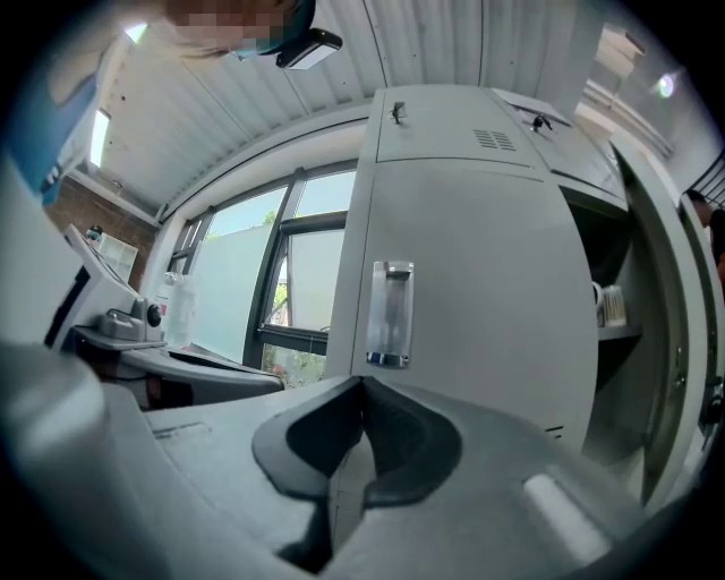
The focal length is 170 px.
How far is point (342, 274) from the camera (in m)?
0.196
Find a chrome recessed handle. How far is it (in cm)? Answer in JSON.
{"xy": [390, 315], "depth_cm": 16.8}
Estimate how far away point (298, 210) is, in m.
1.459
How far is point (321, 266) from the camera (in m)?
1.249
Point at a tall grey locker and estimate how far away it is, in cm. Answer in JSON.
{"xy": [477, 262], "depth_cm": 15.9}
